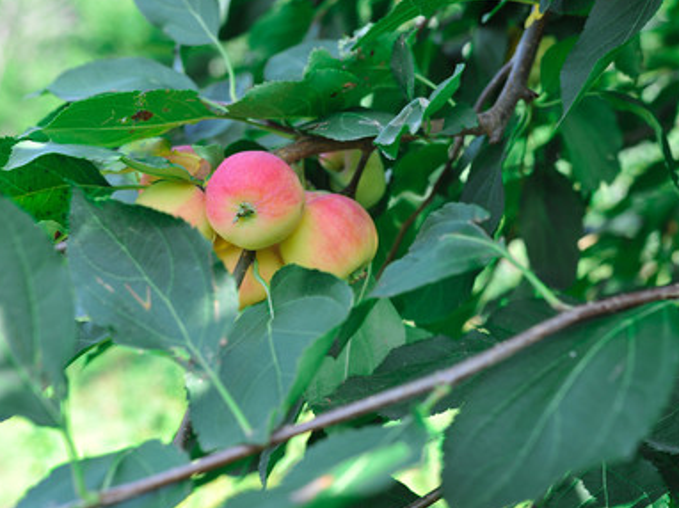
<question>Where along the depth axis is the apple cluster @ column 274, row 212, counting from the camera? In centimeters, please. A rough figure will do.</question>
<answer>Depth: 38 centimeters.</answer>
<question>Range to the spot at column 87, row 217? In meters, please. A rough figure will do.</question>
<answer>Looks like 0.33 meters.</answer>
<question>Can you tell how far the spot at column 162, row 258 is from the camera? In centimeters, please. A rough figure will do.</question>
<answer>Depth: 34 centimeters.</answer>
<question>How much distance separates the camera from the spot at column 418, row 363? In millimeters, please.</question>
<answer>Roughly 371 millimeters.</answer>
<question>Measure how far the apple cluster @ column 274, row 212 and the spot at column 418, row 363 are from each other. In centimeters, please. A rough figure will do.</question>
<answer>7 centimeters</answer>
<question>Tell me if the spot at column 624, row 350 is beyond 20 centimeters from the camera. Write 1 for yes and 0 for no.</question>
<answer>1</answer>
